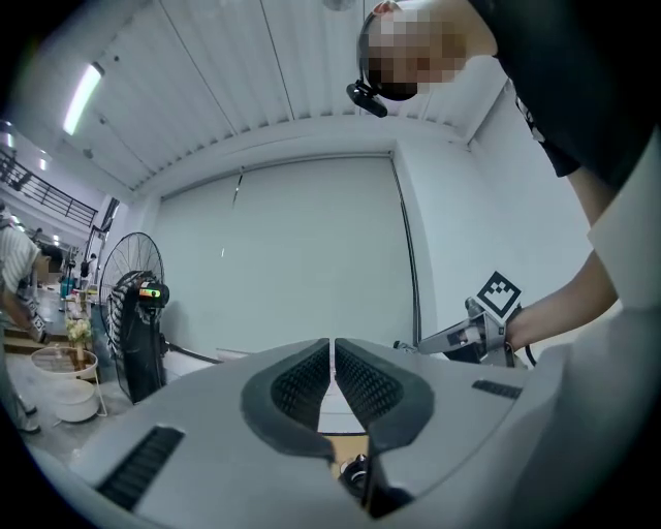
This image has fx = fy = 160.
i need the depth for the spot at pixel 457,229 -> 3.4 feet from the camera.
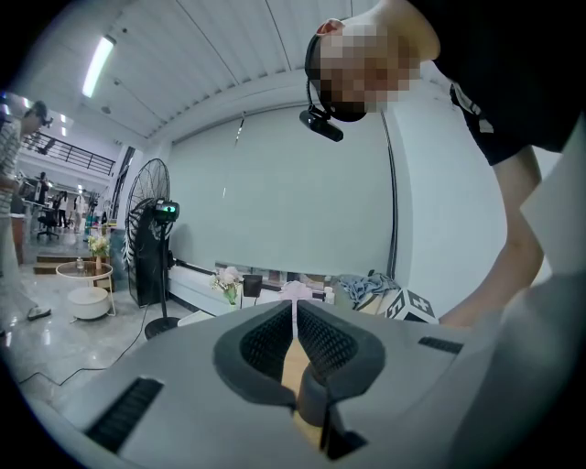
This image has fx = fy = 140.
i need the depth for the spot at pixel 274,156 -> 4.4 feet from the camera.
